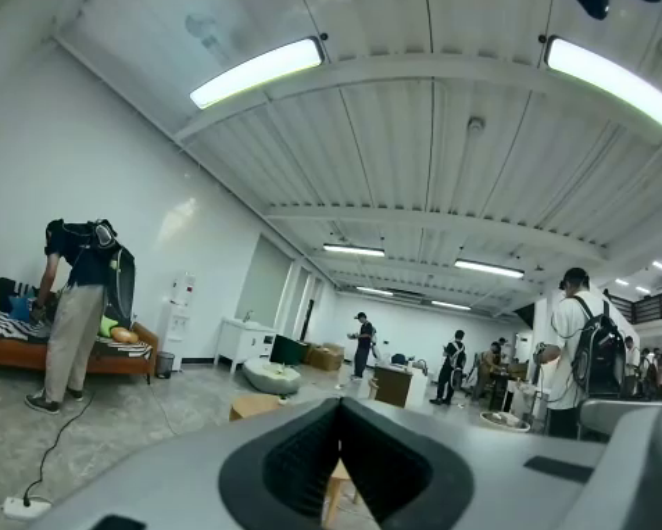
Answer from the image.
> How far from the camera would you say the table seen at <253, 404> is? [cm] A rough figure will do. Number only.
113
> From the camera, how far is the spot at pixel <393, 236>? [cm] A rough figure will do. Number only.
359
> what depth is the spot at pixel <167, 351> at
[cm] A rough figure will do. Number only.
200
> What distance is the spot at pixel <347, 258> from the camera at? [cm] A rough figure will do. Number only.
479
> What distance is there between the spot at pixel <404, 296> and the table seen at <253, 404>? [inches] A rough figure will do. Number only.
189
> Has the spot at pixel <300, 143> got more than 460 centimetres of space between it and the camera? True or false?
false
